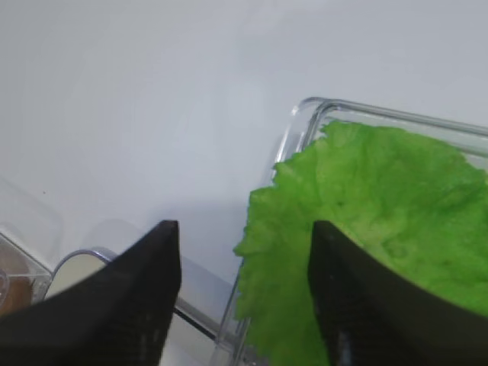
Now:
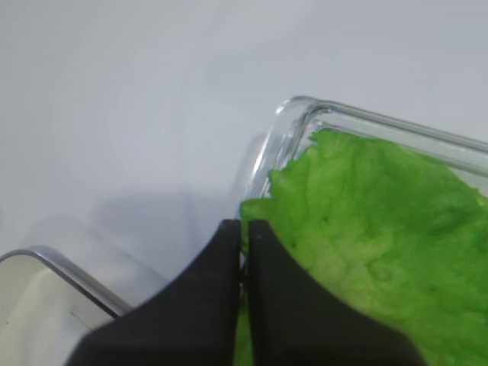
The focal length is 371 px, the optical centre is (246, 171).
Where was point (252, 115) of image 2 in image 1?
[271, 118]
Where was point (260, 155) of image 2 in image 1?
[280, 153]
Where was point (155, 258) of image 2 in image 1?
[195, 251]
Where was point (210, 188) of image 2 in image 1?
[239, 186]
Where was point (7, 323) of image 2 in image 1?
hidden
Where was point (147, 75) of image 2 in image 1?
[177, 91]
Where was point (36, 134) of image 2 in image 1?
[88, 151]
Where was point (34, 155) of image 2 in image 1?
[87, 168]
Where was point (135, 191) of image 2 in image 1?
[174, 193]
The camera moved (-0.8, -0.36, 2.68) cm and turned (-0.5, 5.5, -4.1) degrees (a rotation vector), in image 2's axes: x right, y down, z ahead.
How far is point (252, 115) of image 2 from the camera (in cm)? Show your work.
Same point in image 1: (271, 118)
Lens distortion: small
Without the rotation = (271, 118) rotated by (0.5, -5.5, 4.1) degrees = (239, 115)
Shift in x = 239 - 252 = -13 px
Pixels from centre = 239 - 246 = -7 px
Depth = (focal length × move right - pixels from centre × move ahead) / shift = (371 × (-0.8) - (-7) × 2.68) / (-13) = (-296.8 - (-18.76)) / (-13) = -278.04 / (-13) = 21.4 cm
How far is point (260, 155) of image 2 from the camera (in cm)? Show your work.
Same point in image 1: (280, 153)
Lens distortion: small
Without the rotation = (280, 153) rotated by (0.5, -5.5, 4.1) degrees = (246, 151)
Shift in x = 246 - 260 = -14 px
Pixels from centre = 246 - 246 = 0 px
Depth = (focal length × move right - pixels from centre × move ahead) / shift = (371 × (-0.8) - 0 × 2.68) / (-14) = (-296.8 - 0) / (-14) = -296.8 / (-14) = 21.2 cm
